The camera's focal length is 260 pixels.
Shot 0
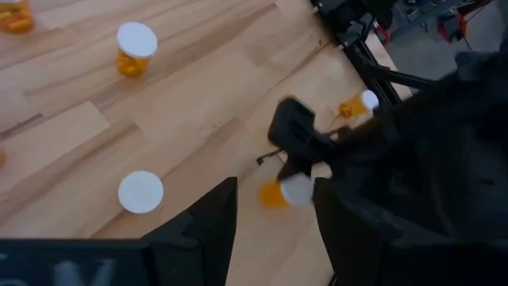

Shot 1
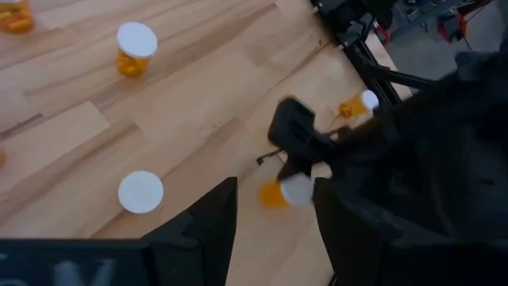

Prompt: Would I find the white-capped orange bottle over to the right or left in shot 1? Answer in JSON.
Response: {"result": "left"}

